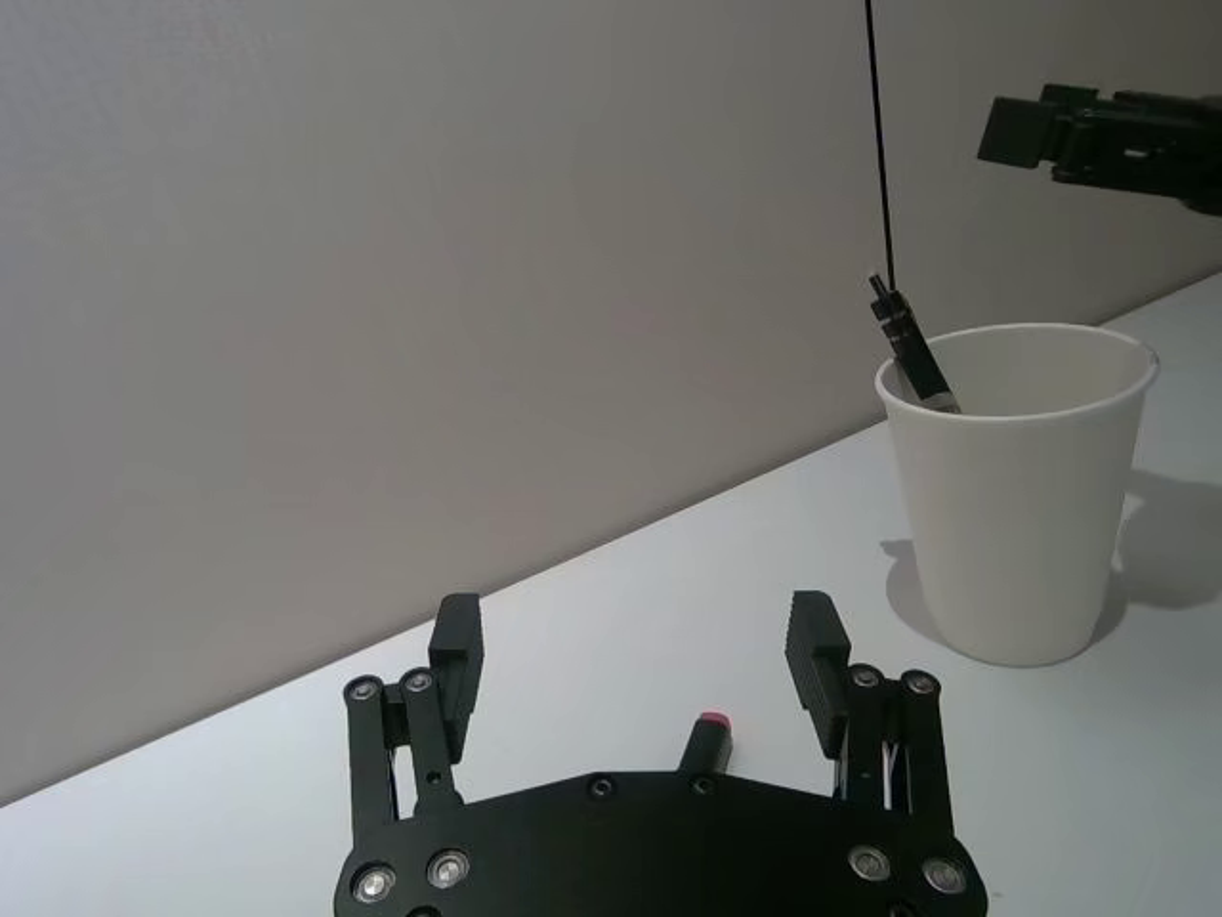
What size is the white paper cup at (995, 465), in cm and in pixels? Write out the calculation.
Actual size ≈ 13.3 cm
Edge pixels: (953, 647), (1028, 325)
Size in the image = √((1028 - 953)² + (647 - 325)²) = 331 px
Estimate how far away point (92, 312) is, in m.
0.312
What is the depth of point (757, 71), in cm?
39.4
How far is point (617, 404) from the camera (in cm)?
42.5
